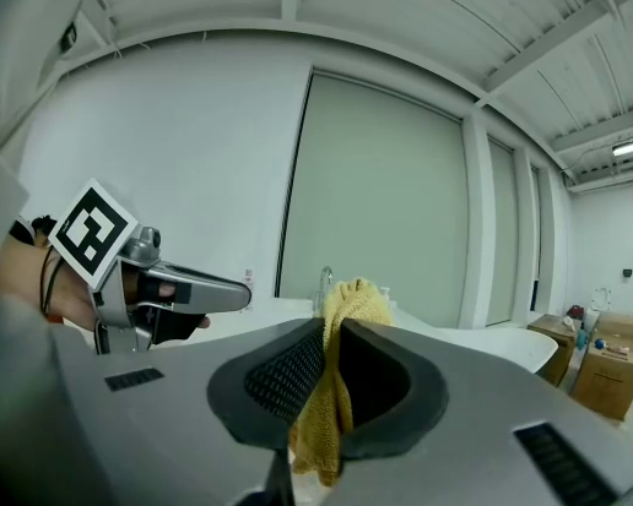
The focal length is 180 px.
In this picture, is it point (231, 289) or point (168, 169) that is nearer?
point (231, 289)

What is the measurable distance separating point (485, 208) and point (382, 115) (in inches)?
47.96

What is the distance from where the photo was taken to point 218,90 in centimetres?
93.0

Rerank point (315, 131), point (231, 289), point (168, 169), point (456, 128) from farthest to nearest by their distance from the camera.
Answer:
point (456, 128)
point (315, 131)
point (168, 169)
point (231, 289)

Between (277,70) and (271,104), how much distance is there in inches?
13.72

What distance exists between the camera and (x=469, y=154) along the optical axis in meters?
1.284

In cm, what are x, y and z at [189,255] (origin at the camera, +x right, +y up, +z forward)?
(-73.7, -2.9, 98.2)

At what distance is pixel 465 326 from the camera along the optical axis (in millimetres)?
1313

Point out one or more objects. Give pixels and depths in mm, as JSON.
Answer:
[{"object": "cloth", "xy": [337, 393], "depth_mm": 98}]

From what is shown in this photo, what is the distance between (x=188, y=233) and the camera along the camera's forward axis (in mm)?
976

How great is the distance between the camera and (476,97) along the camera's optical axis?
107.8 centimetres

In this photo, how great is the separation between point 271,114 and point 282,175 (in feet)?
1.456

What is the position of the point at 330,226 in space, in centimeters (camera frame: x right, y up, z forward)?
(9.3, 17.9, 121.6)

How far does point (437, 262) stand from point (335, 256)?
2.817 feet

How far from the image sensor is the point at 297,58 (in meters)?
0.969

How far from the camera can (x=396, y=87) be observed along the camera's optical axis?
1172 millimetres

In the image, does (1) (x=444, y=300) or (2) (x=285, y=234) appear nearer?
(2) (x=285, y=234)

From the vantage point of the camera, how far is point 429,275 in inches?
52.29
